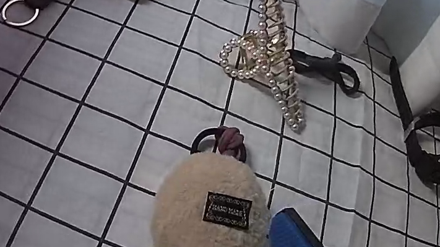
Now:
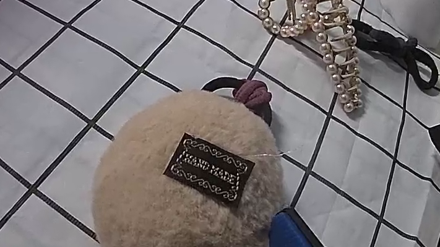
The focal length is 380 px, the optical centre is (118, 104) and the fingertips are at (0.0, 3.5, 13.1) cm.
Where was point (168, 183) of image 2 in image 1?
[207, 225]
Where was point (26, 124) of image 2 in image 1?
[78, 193]
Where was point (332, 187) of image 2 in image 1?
[290, 188]
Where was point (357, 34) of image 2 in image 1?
[295, 66]
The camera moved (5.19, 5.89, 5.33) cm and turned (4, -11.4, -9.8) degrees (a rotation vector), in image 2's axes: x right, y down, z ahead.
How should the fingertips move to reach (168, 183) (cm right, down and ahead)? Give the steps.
Same point in image 1: (207, 225)
Lens distortion: too large to triangulate
Estimated depth ≈ 11.2 cm
Right of the camera = (x - centre x) · depth / focal length = (168 - 118) · 11.2 / 380 = 1.5 cm
Down from the camera = (y - centre y) · depth / focal length = (183 - 104) · 11.2 / 380 = 2.3 cm
From the fingertips = (right, down, depth) - fingertips = (1.5, 2.3, 11.2) - (0.0, 3.5, 13.1) = (1.5, -1.2, -1.9) cm
Would the fingertips close on that exact spot? maybe
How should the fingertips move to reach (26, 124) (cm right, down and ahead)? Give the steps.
Same point in image 1: (78, 193)
Lens distortion: small
With the camera's turn undone = (78, 193) rotated by (-4, 11.4, 9.8) degrees = (136, 219)
Parallax in x = 136 - 26 = 110 px
Pixels from centre = 136 - 118 = 18 px
Depth = (focal length · move right - pixels from centre · move ahead) / parallax = (380 · 5.19 - 18 · 5.33) / 110 = (1972.2 - 95.94) / 110 = 1876.26 / 110 = 17.1 cm
Right of the camera = (x - centre x) · depth / focal length = (26 - 118) · 17.1 / 380 = -4.1 cm
Down from the camera = (y - centre y) · depth / focal length = (124 - 104) · 17.1 / 380 = 0.9 cm
From the fingertips = (right, down, depth) - fingertips = (-4.1, 0.9, 17.1) - (0.0, 3.5, 13.1) = (-4.1, -2.6, 4.0) cm
Would the fingertips close on that exact spot? no
